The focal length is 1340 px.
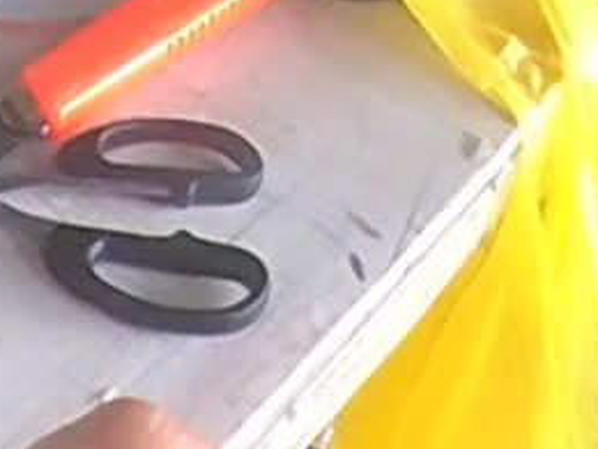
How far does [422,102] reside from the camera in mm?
470

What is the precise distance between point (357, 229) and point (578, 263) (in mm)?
102

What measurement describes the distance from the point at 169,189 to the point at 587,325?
0.17 meters

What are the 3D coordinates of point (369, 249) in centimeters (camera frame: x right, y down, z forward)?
(2.1, 0.8, 41.5)

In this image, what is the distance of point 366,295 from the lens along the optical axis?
0.40 meters

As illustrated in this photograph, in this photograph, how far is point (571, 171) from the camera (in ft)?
1.61

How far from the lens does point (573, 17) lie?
509 mm

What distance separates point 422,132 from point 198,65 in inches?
3.06

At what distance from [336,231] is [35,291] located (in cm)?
9.8

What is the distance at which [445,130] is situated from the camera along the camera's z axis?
462mm

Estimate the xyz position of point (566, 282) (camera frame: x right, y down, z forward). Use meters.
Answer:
(0.090, 0.019, 0.483)

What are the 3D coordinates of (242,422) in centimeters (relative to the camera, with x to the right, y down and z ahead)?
(-1.5, 5.2, 35.7)

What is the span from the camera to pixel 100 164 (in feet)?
1.30

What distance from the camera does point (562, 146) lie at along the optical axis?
0.49 m

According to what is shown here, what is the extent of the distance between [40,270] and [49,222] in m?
0.02

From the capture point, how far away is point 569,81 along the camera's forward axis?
499 mm

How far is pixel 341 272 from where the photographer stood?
40.5 centimetres
